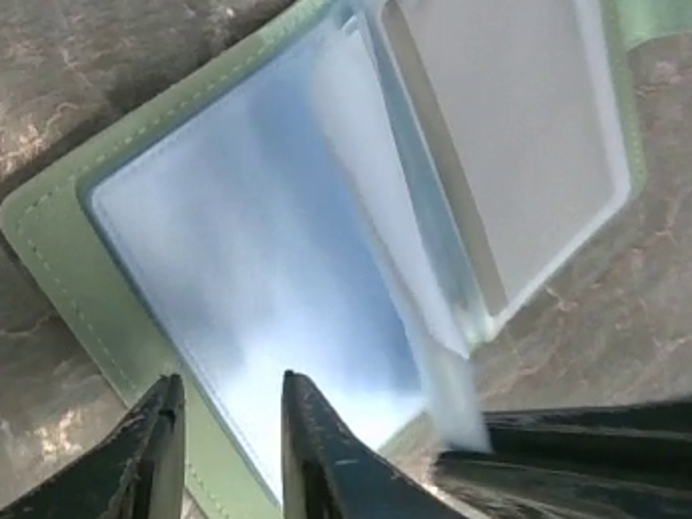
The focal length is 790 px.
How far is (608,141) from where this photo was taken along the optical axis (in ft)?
0.724

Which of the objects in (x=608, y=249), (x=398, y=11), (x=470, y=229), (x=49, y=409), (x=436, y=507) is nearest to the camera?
(x=436, y=507)

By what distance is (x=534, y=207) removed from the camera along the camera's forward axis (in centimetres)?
20.6

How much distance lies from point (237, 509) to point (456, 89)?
0.107 metres

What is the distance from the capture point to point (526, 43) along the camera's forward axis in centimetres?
19.2

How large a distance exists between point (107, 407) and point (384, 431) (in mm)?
71

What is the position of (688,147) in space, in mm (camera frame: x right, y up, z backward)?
(105, 34, -260)

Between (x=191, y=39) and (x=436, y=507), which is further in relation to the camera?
(x=191, y=39)

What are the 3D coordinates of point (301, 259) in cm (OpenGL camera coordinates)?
(-1.0, 0.0, -16.6)

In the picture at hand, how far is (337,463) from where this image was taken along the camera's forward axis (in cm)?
10.1

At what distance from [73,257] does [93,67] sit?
0.034m

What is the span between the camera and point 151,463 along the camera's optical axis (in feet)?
0.327

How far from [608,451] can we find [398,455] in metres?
0.067

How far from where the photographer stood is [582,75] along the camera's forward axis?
8.18 inches

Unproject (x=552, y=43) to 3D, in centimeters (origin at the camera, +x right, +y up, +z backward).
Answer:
(4.9, 5.2, -19.8)

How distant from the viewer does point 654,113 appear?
244 mm

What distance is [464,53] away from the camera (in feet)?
0.587

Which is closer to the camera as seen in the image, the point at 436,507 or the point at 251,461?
the point at 436,507

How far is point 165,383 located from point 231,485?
45mm

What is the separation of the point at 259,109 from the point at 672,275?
175mm

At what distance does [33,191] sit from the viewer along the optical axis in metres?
0.132

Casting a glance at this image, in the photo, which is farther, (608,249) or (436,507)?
(608,249)

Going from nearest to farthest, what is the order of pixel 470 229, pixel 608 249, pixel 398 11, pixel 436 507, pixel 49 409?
pixel 436 507
pixel 49 409
pixel 398 11
pixel 470 229
pixel 608 249
